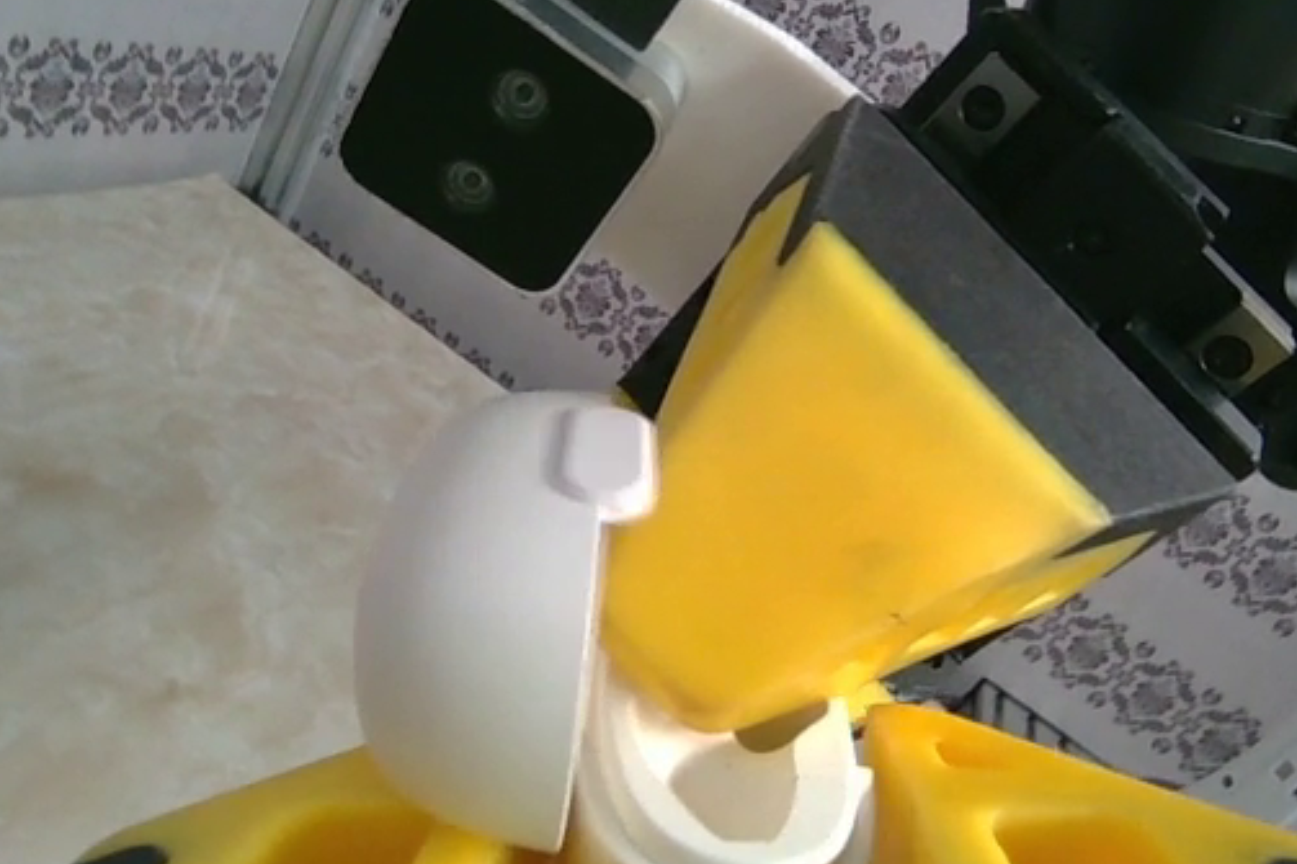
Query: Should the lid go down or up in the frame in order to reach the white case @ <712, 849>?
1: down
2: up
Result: 1: down
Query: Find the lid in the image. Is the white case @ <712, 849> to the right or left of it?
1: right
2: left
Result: 1: right
